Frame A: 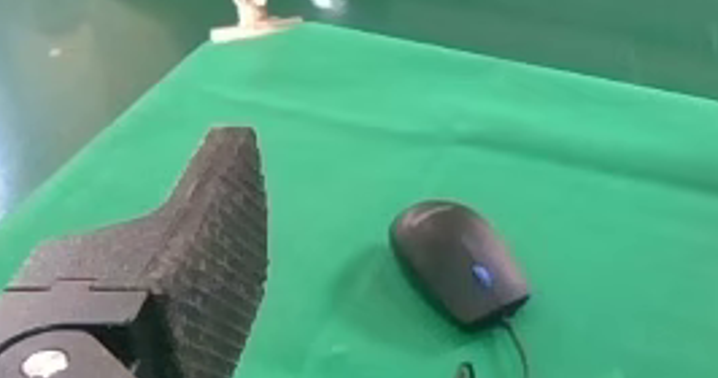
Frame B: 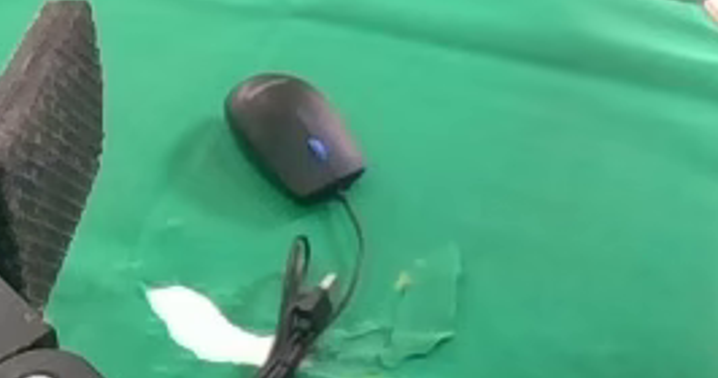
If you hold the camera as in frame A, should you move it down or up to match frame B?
down
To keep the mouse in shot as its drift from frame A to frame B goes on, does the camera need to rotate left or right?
left
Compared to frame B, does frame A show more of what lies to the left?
yes
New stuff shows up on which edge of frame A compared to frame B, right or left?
left
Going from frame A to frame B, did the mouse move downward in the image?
no
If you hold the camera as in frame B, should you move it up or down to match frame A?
up
